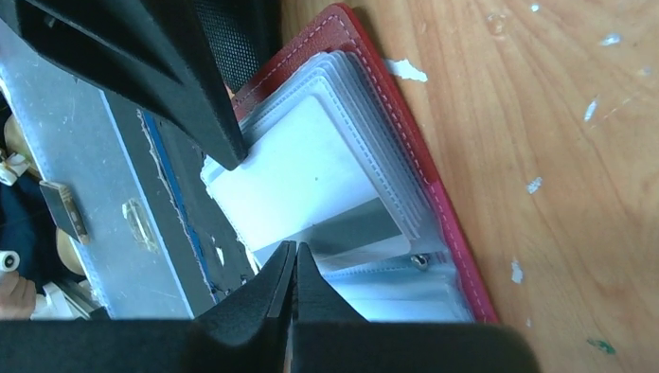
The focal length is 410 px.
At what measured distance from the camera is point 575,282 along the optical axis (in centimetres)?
10.3

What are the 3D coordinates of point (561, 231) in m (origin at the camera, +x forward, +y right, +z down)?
(0.101, 0.056, 0.011)

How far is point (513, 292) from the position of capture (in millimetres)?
116

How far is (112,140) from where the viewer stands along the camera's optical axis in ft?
0.998

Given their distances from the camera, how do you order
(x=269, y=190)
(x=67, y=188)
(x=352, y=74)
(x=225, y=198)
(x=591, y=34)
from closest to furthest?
(x=591, y=34) → (x=352, y=74) → (x=269, y=190) → (x=225, y=198) → (x=67, y=188)

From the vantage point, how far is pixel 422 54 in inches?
4.34

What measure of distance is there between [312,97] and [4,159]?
2.797 feet

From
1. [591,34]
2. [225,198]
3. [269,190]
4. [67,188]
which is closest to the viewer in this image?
[591,34]

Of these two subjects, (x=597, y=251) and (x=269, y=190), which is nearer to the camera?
(x=597, y=251)

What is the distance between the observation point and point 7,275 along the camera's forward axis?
2.418 feet

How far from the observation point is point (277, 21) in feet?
0.462

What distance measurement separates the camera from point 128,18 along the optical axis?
113mm

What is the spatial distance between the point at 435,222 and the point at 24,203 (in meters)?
0.919

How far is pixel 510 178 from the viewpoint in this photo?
105 millimetres

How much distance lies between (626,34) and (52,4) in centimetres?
13.7

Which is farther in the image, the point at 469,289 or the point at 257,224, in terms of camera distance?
the point at 257,224

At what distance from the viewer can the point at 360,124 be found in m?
0.117

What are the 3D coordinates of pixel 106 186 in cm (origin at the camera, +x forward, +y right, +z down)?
(36.2, -20.4, 0.0)

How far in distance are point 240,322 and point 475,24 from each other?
8.5 centimetres

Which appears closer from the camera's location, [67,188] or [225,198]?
[225,198]

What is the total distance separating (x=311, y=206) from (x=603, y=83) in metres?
0.086

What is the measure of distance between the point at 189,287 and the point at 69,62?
20.3cm

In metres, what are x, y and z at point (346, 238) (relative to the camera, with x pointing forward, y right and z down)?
(0.134, 0.005, 0.017)
